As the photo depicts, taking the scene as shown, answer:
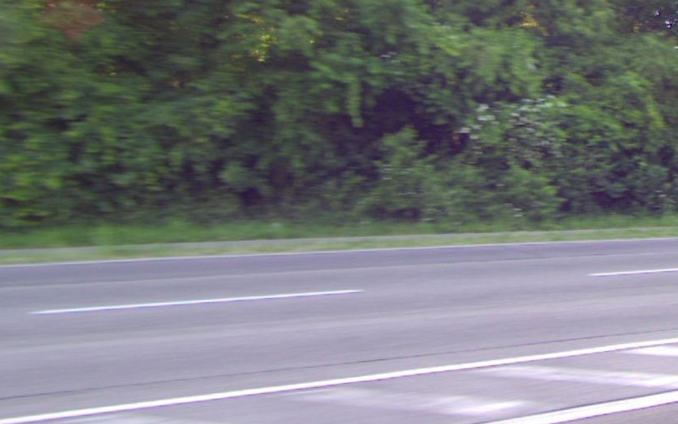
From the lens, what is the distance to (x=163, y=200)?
16875mm

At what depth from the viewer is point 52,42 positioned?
54.7 ft

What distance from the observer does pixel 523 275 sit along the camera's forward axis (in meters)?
9.37

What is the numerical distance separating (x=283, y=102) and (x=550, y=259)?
7.78m

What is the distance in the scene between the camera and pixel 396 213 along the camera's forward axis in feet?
59.6

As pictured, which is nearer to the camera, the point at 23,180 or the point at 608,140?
the point at 23,180

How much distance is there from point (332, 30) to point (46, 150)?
19.9ft

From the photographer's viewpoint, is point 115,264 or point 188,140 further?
point 188,140

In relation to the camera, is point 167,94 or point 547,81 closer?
point 167,94

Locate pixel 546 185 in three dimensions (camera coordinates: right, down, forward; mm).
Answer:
(4587, -523, 17873)

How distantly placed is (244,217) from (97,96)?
3474 mm

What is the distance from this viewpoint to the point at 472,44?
61.7ft

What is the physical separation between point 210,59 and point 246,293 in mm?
9732

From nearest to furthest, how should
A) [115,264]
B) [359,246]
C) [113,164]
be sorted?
[115,264]
[359,246]
[113,164]

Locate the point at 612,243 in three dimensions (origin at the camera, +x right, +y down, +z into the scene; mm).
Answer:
(4167, 483, 12250)

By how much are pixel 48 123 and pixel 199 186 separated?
2860 millimetres

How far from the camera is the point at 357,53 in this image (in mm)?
16705

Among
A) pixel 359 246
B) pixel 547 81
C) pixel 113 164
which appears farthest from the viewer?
pixel 547 81

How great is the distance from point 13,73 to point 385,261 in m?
8.59

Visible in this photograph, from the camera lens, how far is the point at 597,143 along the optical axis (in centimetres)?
1922

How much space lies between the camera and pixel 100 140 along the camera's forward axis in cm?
1625

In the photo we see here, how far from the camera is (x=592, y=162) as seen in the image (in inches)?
772

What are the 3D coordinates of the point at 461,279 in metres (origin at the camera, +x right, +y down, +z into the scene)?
(1.39, 0.73, 9.29)
